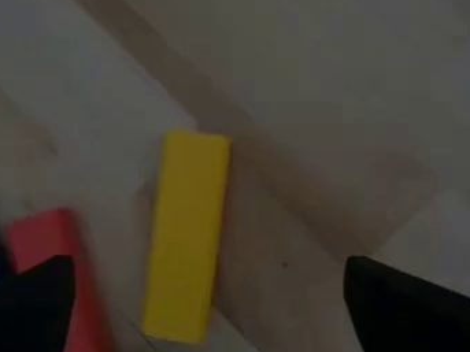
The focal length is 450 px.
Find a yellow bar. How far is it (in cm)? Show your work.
Location: (196, 152)
Opposite edges: (172, 339), (198, 133)
Size in the image = sqrt((198 - 172)**2 + (339 - 133)**2) = 208 px
Real size ~ 7.5 cm
Distance = focal length * real size / size in the image = 450 * 7.5 / 208 = 16.2 cm
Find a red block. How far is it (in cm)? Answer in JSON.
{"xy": [44, 234], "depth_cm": 17.2}
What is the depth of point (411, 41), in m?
0.16
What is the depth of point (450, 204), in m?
0.16
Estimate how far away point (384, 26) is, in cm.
16.1
